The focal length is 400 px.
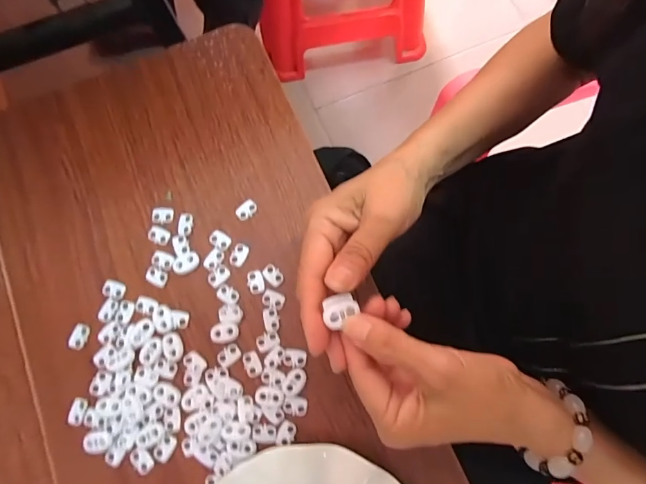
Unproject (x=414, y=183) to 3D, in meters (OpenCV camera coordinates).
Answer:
(0.061, -0.038, 0.262)

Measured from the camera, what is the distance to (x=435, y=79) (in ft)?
3.179

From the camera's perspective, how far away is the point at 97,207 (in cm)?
37.9

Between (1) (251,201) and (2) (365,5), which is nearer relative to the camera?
(1) (251,201)

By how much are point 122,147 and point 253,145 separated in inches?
4.88

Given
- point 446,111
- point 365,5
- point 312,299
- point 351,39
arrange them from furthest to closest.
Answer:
point 365,5
point 351,39
point 446,111
point 312,299

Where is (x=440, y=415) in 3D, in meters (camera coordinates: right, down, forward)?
(0.066, 0.097, 0.218)

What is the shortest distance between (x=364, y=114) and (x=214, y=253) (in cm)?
72.6

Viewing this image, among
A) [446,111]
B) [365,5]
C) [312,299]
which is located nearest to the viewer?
[312,299]

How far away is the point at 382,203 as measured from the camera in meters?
0.249

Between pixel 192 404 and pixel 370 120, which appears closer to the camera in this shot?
pixel 192 404

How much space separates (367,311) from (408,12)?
0.834 meters

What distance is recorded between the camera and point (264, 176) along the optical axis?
0.378 m

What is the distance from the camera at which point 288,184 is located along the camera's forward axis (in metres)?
0.372

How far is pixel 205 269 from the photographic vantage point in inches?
13.87

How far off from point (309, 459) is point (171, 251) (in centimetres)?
20.6

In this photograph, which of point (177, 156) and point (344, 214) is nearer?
point (344, 214)

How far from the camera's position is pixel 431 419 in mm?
220

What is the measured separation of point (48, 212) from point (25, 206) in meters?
0.023

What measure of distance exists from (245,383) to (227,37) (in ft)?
1.093

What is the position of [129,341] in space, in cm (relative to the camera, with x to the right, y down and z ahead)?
(-15.7, 8.1, 33.7)

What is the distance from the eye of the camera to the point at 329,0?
1.147 metres

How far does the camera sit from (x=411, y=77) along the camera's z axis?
97.2 centimetres
